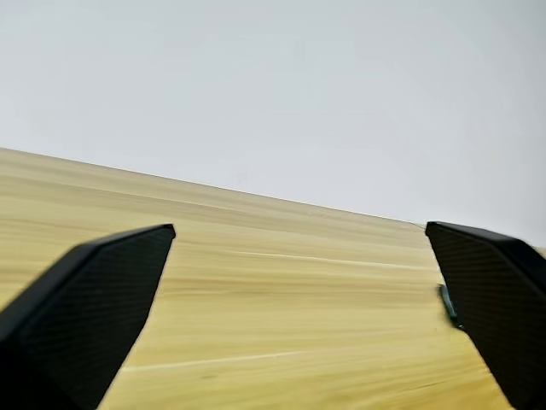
**So how far away from us is the pale wall near (273, 85) in this picture? Roughly is fine.**
About 58 cm.

**Depth estimate for pixel (16, 108), please. Roughly is fine.**
About 46 cm.

**What's the range from the camera to pixel (331, 49)? Roughly is fine.**
About 59 cm.

**Looking at this photo, what's the depth of pixel (496, 312)? Roughly is fine.**
About 6 cm.

**Which of these two is further from the camera: pixel (472, 49), pixel (198, 231)?**
Pixel (472, 49).

**Quick one: depth of pixel (478, 291)? Roughly is fine.**
About 7 cm.

**What depth would a depth sensor at the camera report for pixel (75, 234)? Roughly is fine.**
About 32 cm.

